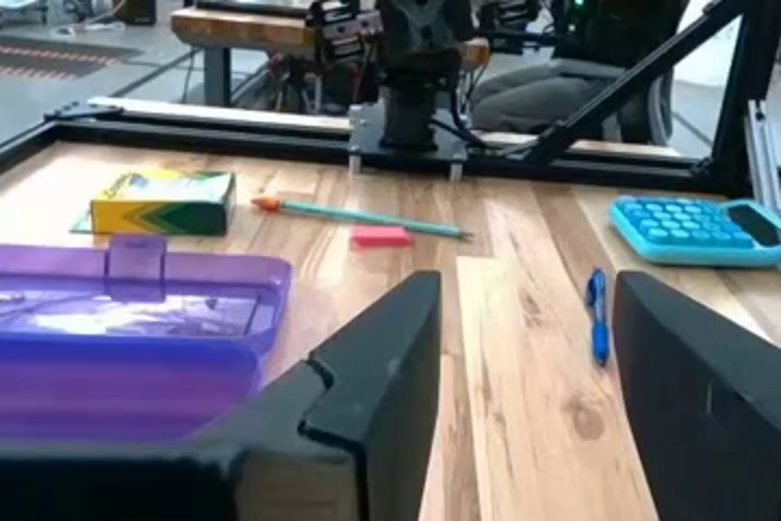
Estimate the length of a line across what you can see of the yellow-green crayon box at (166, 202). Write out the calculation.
Physical span ≈ 10.4 cm
Edges: (92, 201), (231, 203)
Span in pixels = √((231 − 92)² + (203 − 201)²) = 139 px
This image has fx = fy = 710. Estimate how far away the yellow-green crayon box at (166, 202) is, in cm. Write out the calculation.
Depth = focal length × physical span / span in pixels = 710 × 10.4 / 139 = 53.1 cm
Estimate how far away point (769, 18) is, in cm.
74.2
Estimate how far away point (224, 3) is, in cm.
185.8
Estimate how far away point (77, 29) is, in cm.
510.3
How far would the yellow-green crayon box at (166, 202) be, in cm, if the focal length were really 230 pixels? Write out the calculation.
Depth = focal length × physical span / span in pixels = 230 × 10.4 / 139 = 17.2 cm
